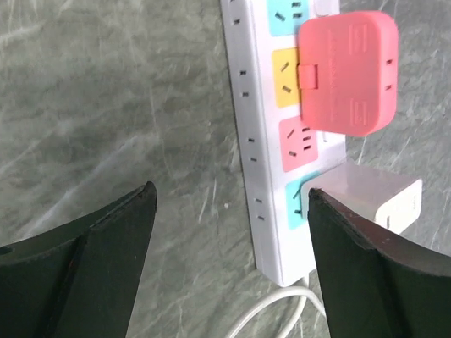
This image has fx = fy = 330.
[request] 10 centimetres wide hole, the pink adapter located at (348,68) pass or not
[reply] Yep.
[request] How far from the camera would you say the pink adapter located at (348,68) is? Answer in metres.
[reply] 0.176 metres.
